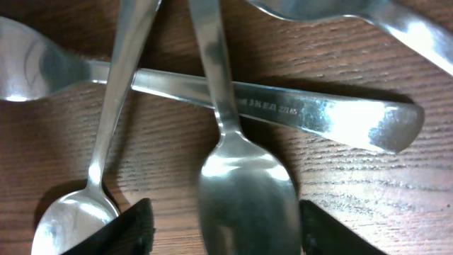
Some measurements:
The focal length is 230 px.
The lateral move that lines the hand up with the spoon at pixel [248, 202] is 0.01 m right.
